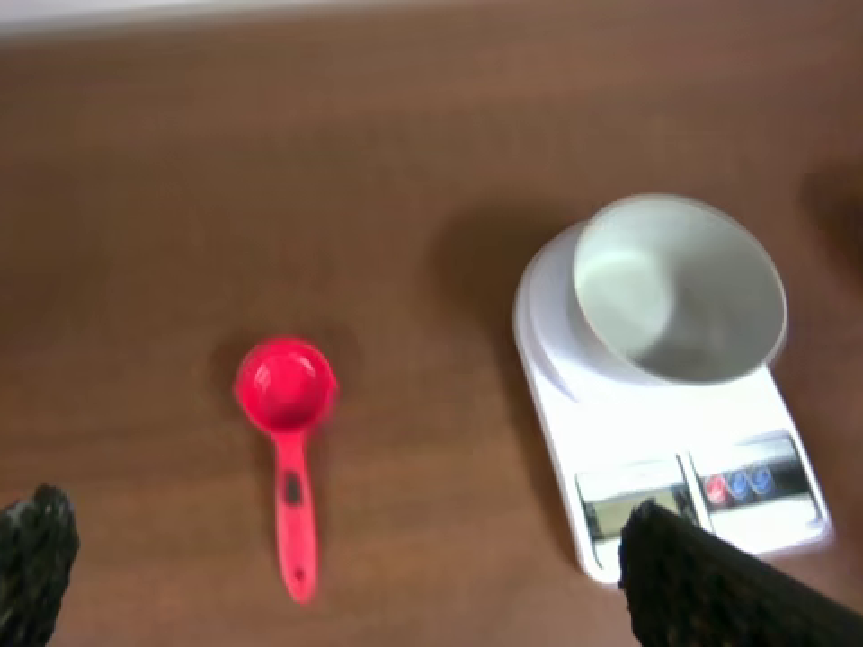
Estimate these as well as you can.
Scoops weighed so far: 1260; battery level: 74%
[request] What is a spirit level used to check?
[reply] It checks whether a surface is perfectly horizontal or vertical.
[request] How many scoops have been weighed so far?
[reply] 1260 scoops
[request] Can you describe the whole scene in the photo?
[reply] A brown surface holds a pinkish-red measuring spoon on the left and a white digital scale on the right. A pale, round container sits on the scale. Dark gripper tips show at the lower left and lower right edges.
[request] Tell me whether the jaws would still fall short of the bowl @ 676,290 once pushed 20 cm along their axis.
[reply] yep
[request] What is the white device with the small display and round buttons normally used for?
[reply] Weighing things, such as ingredients
